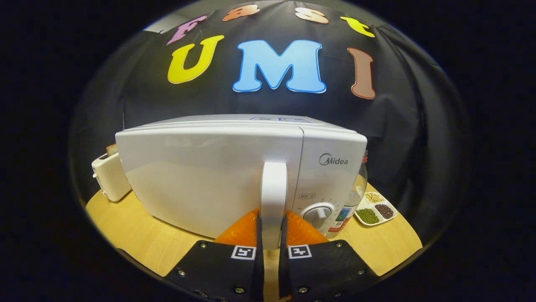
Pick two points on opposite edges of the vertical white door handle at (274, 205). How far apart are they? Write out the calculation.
True size ≈ 1.9 cm
Endpoints: (261, 205), (285, 206)
Size in pixels = √((285 - 261)² + (206 - 205)²) = 24 px
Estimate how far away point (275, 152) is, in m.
0.109
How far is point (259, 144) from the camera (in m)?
0.107
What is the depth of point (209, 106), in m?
0.481
